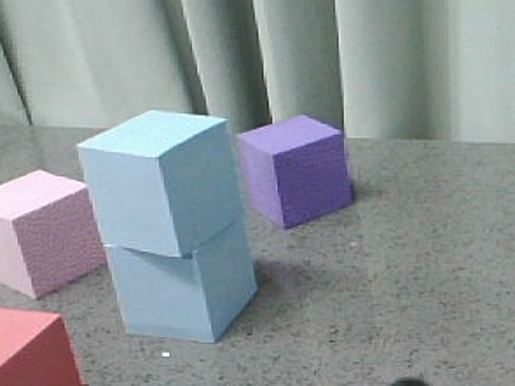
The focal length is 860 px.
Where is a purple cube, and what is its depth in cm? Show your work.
Location: (290, 158)
Opposite edges: (282, 120), (311, 219)
Span in pixels = sqrt((311 - 282)^2 + (219 - 120)^2) = 103 px
Physical span ≈ 8.0 cm
Depth = focal length * physical span / span in pixels = 860 * 8.0 / 103 = 66.8 cm
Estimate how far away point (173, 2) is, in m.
0.828
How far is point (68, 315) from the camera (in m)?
0.551
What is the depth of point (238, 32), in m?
0.824
